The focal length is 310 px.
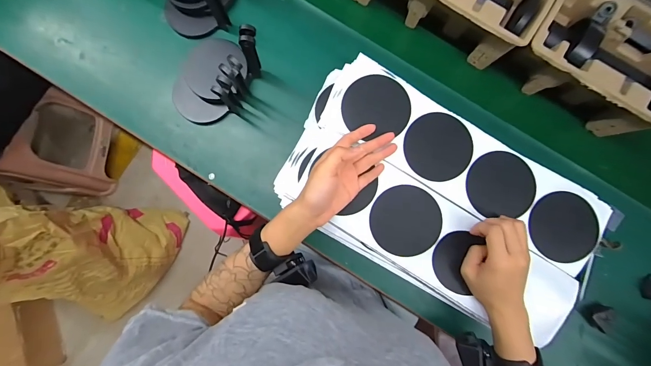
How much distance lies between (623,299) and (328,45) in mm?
605

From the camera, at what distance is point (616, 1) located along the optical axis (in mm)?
434

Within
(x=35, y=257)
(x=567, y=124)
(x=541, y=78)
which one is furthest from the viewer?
(x=35, y=257)

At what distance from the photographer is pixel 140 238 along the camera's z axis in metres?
1.024

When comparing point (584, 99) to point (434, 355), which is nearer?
point (434, 355)

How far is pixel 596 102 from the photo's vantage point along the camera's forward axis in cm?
48.2

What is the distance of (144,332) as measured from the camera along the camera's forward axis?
0.298m

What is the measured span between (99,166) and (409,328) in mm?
1183

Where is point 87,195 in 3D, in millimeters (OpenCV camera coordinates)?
(-900, 47, 1182)

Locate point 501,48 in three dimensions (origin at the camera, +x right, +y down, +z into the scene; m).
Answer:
(0.262, -0.201, 0.466)

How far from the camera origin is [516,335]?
38.4 cm

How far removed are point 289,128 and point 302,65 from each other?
109 mm

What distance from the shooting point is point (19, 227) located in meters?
0.650

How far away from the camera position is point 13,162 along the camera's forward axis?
0.851 metres

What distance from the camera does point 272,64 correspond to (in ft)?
1.728

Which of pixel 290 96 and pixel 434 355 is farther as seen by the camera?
pixel 290 96

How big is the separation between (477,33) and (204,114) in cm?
45.4

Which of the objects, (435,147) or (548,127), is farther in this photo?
(548,127)

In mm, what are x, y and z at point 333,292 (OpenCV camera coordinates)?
(12, 161, 460)

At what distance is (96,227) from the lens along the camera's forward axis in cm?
90.1

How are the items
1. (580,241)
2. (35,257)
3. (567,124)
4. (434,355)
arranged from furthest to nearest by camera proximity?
(35,257), (567,124), (580,241), (434,355)

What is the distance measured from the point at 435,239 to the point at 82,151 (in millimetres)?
1378

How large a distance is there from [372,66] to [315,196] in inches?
8.48
